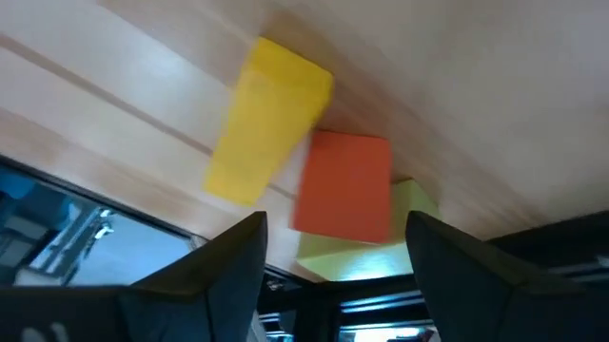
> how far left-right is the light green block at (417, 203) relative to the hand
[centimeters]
Right 3.7cm.
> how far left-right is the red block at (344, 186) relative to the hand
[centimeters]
Right 0.3cm.
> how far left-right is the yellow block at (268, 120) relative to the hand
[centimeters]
Left 2.3cm.
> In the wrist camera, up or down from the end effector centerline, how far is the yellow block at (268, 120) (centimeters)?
Up 3.7cm.
